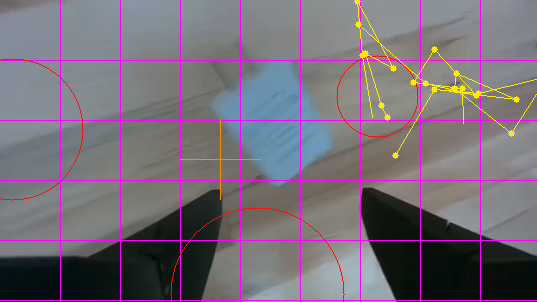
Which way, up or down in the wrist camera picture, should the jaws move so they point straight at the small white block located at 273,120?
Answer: Up
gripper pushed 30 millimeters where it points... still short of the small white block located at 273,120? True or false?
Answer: False
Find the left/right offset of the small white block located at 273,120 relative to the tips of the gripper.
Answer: Left 9 millimeters
